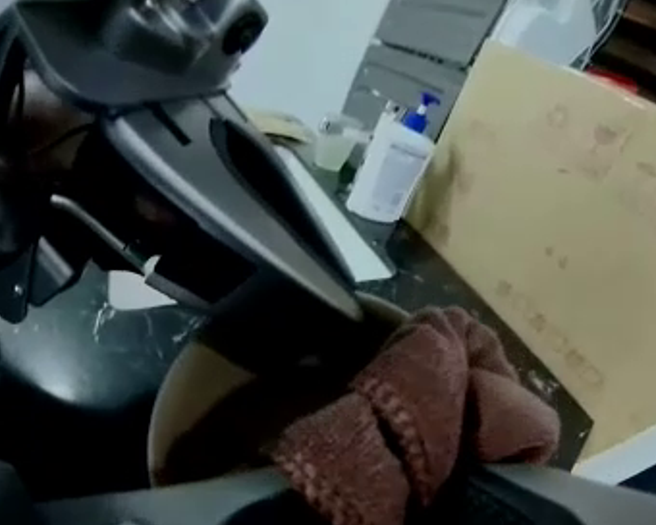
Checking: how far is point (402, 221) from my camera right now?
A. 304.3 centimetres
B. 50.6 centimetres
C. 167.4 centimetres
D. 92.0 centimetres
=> B. 50.6 centimetres
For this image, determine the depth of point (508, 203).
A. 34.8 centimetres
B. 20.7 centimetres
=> A. 34.8 centimetres
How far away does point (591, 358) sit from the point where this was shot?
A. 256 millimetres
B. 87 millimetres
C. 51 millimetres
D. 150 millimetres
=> A. 256 millimetres
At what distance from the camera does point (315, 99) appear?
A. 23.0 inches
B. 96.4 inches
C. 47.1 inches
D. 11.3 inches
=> B. 96.4 inches
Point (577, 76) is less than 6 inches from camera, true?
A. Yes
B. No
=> B. No
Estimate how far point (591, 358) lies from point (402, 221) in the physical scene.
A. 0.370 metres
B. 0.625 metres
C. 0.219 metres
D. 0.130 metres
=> A. 0.370 metres
